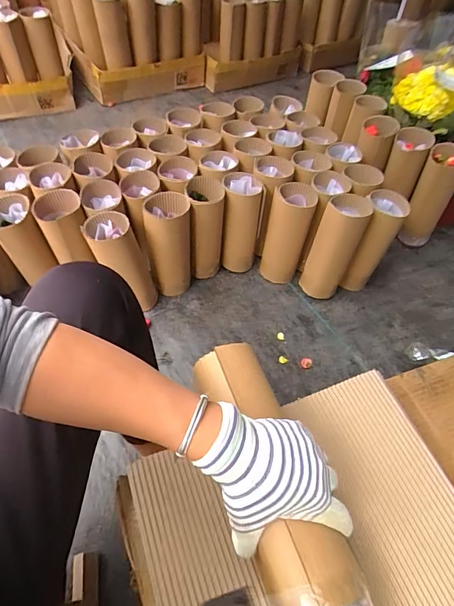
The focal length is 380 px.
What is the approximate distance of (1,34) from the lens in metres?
1.27

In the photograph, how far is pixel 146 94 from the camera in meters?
1.52

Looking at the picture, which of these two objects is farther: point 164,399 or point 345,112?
point 345,112

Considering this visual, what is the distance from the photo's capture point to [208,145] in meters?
0.93

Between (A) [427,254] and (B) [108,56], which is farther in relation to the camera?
(B) [108,56]

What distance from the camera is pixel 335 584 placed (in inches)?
12.05

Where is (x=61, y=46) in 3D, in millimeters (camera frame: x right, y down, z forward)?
(-657, -1018, 1508)

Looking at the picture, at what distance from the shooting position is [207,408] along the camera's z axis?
0.32 meters

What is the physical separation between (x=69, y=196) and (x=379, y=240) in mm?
670

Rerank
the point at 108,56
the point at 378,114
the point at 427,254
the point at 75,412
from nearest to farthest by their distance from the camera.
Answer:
the point at 75,412 < the point at 378,114 < the point at 427,254 < the point at 108,56

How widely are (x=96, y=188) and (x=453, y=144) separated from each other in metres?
0.83

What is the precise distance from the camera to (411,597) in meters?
0.38

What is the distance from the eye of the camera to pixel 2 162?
0.89 meters

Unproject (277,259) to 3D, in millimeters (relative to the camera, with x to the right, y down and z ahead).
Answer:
(128, -111, 970)

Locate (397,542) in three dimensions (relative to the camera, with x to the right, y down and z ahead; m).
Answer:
(0.182, 0.254, 0.405)

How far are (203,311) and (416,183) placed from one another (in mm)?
614

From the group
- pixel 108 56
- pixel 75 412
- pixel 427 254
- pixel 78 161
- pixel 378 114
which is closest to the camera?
pixel 75 412

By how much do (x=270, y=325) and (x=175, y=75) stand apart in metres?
1.16

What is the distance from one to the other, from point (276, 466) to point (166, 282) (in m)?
0.66

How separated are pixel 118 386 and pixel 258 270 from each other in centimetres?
74.4

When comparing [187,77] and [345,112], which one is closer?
[345,112]

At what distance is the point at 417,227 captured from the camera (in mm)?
1032

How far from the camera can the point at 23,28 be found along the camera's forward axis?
4.170 ft
